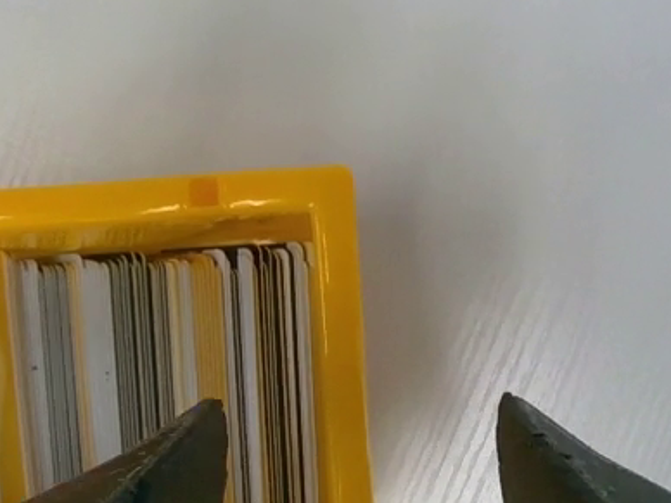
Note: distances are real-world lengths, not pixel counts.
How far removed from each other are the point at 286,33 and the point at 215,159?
4.9 centimetres

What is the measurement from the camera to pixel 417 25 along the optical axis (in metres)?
0.238

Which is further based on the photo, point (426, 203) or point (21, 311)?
point (426, 203)

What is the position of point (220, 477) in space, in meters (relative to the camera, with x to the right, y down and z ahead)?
(-0.024, 0.047, 0.138)

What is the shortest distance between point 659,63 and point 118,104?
18.7 centimetres

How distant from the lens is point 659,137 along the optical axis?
0.757 ft

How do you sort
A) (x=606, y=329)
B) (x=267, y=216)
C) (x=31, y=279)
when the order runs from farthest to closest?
(x=606, y=329) → (x=31, y=279) → (x=267, y=216)

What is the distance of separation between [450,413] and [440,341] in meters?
0.026

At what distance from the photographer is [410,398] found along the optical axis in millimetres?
234

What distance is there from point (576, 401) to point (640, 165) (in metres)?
0.085

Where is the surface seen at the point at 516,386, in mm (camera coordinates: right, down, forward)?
(64, 47, 232)

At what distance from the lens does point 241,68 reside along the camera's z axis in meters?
0.242

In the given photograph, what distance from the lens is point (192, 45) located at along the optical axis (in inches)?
9.58

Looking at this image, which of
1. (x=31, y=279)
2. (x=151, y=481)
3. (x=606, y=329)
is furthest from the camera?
(x=606, y=329)

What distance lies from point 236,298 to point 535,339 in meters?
0.104

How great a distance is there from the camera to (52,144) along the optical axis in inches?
9.69

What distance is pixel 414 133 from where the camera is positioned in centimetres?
23.7

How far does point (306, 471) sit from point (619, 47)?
17.5cm

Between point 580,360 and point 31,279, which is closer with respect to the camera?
point 31,279

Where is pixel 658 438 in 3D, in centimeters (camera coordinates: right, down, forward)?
(11.4, 6.6, 22.7)

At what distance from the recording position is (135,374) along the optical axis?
0.206m

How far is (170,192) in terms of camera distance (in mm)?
171

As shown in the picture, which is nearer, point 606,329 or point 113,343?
point 113,343
